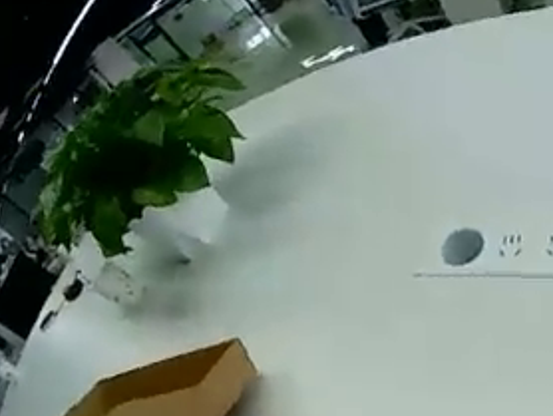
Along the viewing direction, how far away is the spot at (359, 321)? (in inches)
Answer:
14.1in
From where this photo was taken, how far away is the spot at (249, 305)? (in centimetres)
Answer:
48.8cm
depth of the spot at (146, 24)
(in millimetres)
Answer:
6199mm
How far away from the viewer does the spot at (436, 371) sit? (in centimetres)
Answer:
27.3cm
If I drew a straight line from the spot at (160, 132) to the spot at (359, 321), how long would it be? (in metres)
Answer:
0.337m
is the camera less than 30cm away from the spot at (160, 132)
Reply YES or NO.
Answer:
NO
